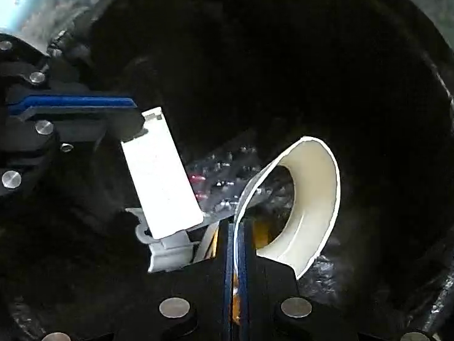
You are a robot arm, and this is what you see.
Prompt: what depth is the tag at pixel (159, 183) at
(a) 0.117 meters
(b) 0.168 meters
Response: b

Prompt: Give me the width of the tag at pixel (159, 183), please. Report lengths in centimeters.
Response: 2.4 centimeters.

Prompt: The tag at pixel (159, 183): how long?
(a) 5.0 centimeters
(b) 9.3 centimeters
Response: a

